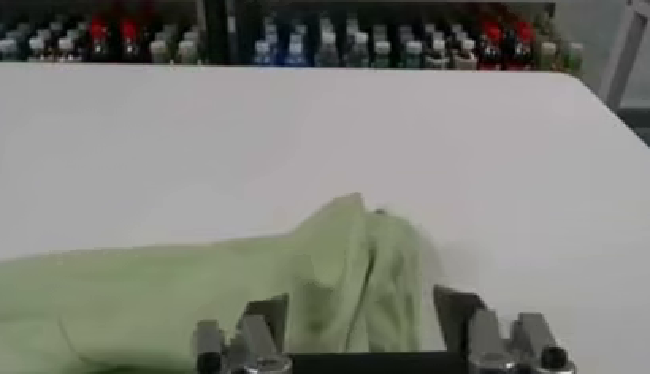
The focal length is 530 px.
Say which is nearer to the lens: point (x=503, y=156) or the shirt located at (x=76, y=339). The shirt located at (x=76, y=339)
Does the camera see point (x=179, y=339) from a shorter distance than point (x=105, y=243)? Return a boolean. True
How far is point (x=555, y=159) from where the picture was taken? Roughly is fine. 0.43 m
Looking at this photo, is point (x=221, y=176) or point (x=484, y=110) farther from where the picture was taken? Point (x=484, y=110)
How far off is point (x=400, y=51) from whoever took this picture? Roughly is fine. 1.36 m
